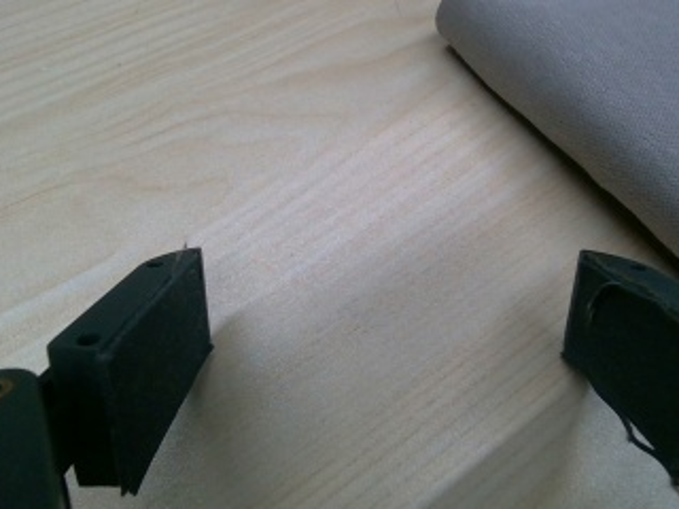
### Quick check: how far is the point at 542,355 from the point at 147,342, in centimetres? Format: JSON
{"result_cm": 8.0}

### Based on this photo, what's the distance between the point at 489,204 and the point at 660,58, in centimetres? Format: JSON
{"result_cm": 5.0}

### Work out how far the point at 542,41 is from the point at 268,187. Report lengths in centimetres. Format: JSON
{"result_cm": 7.7}

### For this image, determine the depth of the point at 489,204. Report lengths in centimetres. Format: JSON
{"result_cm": 11.8}

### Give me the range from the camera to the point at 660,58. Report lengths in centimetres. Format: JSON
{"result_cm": 10.4}

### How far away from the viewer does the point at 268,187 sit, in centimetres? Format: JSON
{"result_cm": 12.2}

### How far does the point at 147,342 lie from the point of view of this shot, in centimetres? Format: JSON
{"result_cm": 7.2}

